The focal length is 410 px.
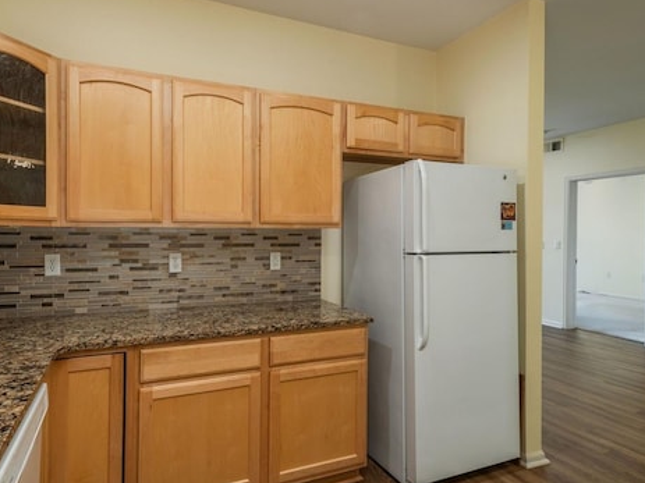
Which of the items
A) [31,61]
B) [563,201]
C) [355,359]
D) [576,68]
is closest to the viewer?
[31,61]

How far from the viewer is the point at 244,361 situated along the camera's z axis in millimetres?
1936

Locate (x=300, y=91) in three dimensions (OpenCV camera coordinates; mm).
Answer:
(-152, -993, 2704)

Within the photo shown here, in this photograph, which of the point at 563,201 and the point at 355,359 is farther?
the point at 563,201

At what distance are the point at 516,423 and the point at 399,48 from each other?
258 cm

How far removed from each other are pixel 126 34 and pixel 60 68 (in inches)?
22.4

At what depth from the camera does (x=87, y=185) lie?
1.86 m

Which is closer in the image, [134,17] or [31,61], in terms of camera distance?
[31,61]

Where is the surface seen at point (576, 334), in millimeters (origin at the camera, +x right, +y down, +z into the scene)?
(3286, 1211, 5579)

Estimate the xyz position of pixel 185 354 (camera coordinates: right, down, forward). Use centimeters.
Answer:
(-61, 50, 182)

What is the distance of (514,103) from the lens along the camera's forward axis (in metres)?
2.52

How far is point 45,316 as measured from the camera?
79.8 inches

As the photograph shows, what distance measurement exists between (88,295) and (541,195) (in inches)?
103

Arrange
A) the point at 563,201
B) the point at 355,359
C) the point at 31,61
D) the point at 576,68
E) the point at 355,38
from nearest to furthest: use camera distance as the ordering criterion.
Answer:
the point at 31,61
the point at 355,359
the point at 355,38
the point at 576,68
the point at 563,201

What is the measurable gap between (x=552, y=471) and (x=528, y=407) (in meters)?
0.35

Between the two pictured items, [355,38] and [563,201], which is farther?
[563,201]

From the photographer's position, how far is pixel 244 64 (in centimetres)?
253

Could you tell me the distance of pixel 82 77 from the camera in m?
1.84

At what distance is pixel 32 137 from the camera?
1735mm

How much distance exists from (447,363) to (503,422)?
54cm

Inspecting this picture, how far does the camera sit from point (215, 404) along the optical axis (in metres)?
1.89

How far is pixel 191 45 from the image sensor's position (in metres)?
2.39

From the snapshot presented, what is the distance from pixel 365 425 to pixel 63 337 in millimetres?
1540
